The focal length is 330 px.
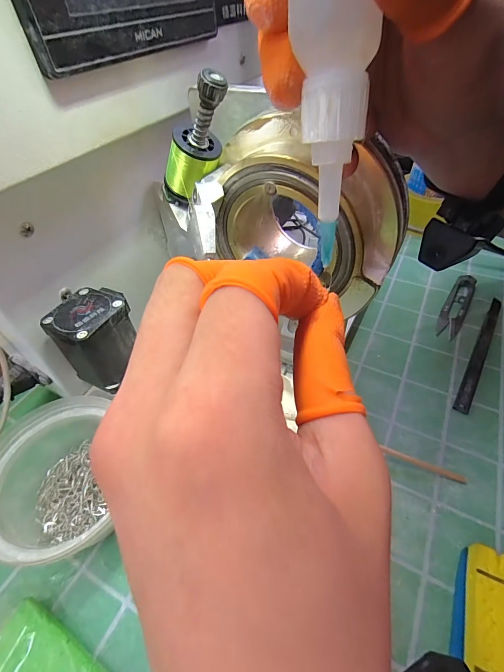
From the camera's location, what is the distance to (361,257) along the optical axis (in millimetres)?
171

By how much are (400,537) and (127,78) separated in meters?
0.322

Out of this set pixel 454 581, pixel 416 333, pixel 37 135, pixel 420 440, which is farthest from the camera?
pixel 416 333

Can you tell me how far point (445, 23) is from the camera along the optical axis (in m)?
0.100

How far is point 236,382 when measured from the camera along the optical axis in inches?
2.66

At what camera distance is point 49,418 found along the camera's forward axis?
0.768 ft

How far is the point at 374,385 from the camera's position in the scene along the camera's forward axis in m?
0.296

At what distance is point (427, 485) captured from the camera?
0.772ft

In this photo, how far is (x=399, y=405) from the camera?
280 millimetres

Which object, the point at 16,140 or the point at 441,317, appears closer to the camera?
the point at 16,140

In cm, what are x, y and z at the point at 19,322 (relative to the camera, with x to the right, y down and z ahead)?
(-14.8, -0.8, 21.1)

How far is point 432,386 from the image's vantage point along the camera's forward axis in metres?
0.292

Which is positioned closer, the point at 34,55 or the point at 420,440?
the point at 34,55

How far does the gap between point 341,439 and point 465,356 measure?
0.279 m

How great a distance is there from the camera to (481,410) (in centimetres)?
27.3

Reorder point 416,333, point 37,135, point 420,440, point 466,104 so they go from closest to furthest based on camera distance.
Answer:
point 466,104 → point 37,135 → point 420,440 → point 416,333

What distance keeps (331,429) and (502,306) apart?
1.168ft

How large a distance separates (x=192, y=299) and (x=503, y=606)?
22.2cm

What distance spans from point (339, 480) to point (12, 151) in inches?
7.46

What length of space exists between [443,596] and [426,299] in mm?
272

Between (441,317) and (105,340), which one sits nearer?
(105,340)

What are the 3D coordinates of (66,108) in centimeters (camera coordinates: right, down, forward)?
(-9.2, -11.2, 16.4)

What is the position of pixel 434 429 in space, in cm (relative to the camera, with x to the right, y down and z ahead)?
(14.6, 7.5, 26.5)
